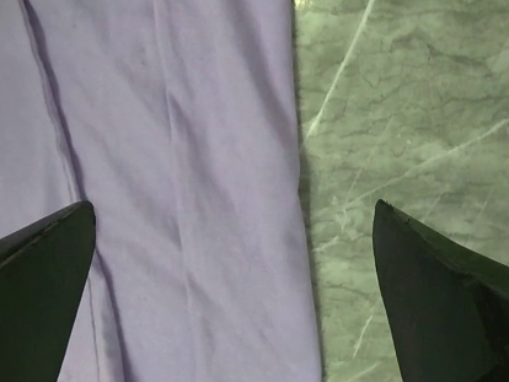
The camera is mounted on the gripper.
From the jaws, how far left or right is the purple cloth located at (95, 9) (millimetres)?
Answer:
85 millimetres to the left
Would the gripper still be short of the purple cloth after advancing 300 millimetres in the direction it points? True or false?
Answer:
False
